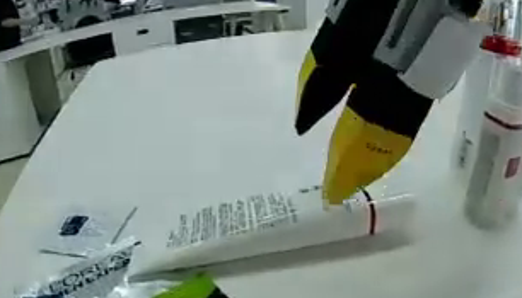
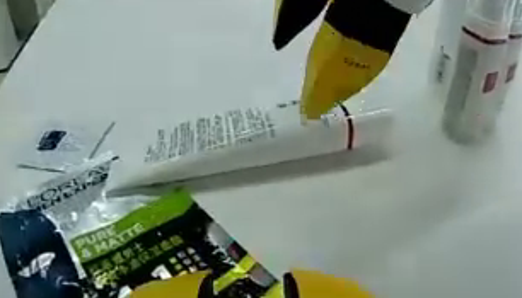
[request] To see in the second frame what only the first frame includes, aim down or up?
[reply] up
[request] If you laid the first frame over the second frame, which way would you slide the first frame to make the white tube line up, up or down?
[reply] up
